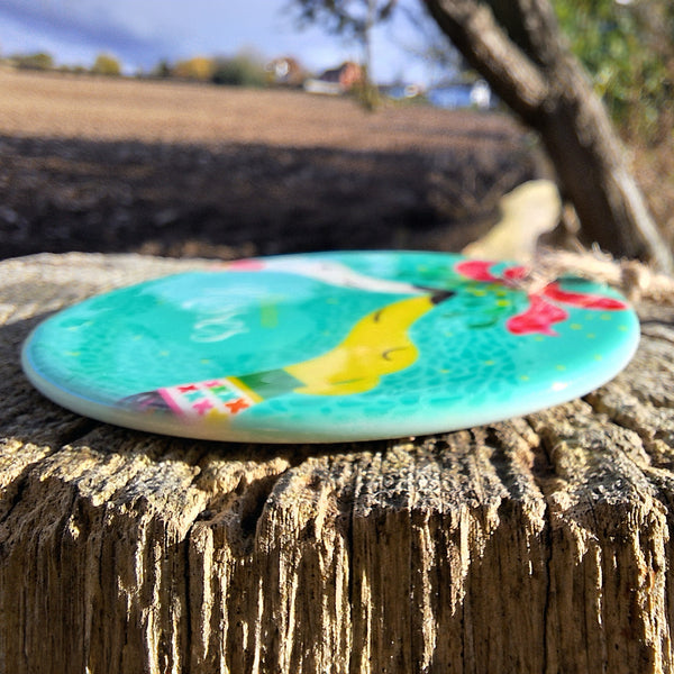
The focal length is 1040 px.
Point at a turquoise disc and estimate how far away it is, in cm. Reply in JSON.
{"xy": [333, 346], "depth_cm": 15.4}
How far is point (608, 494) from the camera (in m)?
0.127
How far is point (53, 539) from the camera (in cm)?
12.6
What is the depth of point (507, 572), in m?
0.126
